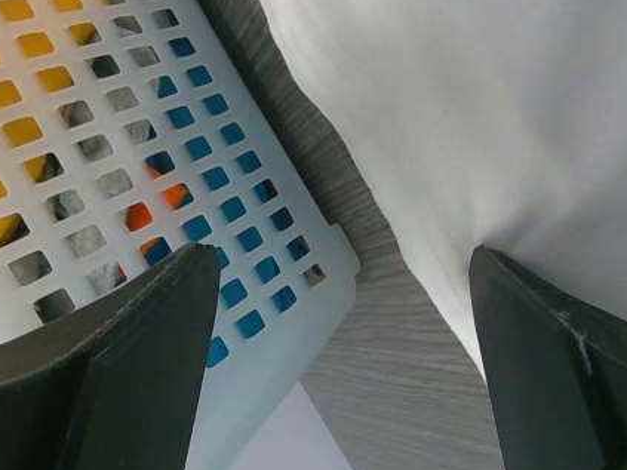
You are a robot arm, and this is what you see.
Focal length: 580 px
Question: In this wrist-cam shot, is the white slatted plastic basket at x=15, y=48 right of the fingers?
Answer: no

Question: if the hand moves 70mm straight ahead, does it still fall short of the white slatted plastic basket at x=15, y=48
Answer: no

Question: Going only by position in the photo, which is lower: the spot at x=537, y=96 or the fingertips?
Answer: the fingertips

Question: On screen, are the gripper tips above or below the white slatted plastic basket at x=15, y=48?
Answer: below

